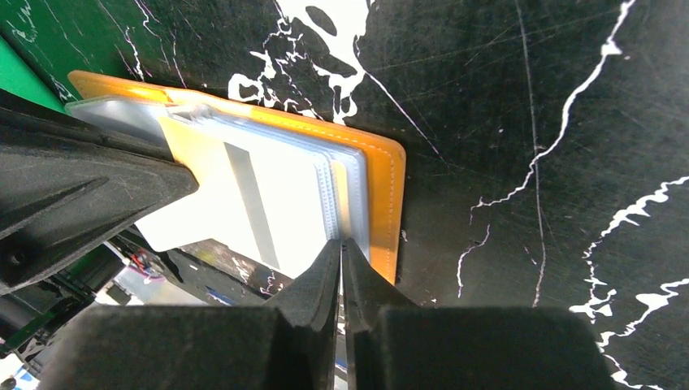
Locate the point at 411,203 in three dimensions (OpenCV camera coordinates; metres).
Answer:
(0.024, 0.002, 0.127)

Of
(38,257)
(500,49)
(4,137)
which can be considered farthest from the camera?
(38,257)

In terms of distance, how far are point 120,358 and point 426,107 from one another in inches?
3.41

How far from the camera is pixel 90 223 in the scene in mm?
149

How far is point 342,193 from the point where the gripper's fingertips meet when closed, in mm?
30

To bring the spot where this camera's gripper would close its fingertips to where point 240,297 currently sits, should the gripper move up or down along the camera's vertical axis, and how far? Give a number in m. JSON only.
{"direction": "down", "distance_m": 0.083}

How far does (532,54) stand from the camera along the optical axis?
0.242 feet

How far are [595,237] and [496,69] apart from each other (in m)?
0.06

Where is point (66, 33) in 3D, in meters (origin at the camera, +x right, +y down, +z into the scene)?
(-0.125, -0.074, 0.156)

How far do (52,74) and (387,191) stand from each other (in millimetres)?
201

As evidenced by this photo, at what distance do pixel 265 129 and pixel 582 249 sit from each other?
11.1 cm

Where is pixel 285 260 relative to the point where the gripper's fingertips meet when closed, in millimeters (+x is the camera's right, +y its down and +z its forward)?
(-28, 12, 29)

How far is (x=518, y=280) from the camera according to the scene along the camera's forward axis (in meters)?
0.13

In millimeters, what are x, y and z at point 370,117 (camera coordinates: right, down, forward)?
(8, -25, 107)

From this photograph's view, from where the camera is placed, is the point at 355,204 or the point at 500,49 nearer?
the point at 500,49

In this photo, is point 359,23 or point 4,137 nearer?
point 359,23

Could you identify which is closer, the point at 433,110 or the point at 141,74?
the point at 433,110

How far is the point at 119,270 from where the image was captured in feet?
1.40

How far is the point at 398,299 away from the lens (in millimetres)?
82

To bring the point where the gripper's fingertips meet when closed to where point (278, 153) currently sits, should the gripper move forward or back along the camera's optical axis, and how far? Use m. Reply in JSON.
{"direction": "back", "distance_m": 0.024}

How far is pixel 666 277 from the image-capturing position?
9.7cm

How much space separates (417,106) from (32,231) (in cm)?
15.6

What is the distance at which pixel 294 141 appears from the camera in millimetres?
124

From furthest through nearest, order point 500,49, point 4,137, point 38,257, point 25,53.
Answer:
1. point 25,53
2. point 38,257
3. point 4,137
4. point 500,49

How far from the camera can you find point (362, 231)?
0.464 ft

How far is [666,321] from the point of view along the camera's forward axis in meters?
0.11

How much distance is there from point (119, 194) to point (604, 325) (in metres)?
0.19
